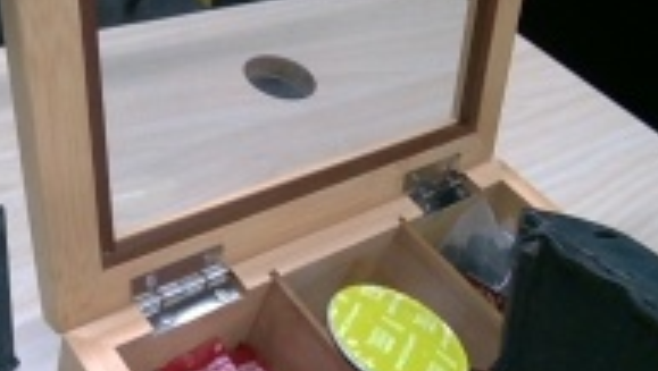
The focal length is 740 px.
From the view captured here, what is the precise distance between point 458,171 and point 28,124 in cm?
21.2

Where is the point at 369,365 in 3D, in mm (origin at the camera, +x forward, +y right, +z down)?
(248, 13, 60)

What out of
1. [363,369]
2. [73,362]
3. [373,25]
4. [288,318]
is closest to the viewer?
[73,362]

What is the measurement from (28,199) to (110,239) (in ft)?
0.10

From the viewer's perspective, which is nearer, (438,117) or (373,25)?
(373,25)

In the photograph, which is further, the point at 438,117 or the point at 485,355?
the point at 438,117

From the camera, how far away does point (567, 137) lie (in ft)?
1.82

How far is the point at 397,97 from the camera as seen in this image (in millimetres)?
316

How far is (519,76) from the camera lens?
604mm

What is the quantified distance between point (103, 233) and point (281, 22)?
0.312 ft

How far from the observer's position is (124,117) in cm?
22.2

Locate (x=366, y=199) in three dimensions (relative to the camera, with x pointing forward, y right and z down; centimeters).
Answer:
(30.9, 1.4, 0.6)

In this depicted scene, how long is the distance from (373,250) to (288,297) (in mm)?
55

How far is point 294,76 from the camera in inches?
10.68

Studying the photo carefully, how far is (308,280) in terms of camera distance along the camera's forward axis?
28.4 cm

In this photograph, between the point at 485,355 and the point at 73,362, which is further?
the point at 485,355

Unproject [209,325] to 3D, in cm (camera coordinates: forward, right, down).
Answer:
(25.6, -4.2, 4.9)

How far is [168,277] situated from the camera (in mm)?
246

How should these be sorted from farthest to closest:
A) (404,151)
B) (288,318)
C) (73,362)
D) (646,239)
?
(646,239), (404,151), (288,318), (73,362)

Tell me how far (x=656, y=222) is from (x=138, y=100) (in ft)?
1.28

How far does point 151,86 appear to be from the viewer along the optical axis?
226 millimetres

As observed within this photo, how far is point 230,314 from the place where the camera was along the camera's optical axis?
0.26m

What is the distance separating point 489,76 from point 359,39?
80 mm
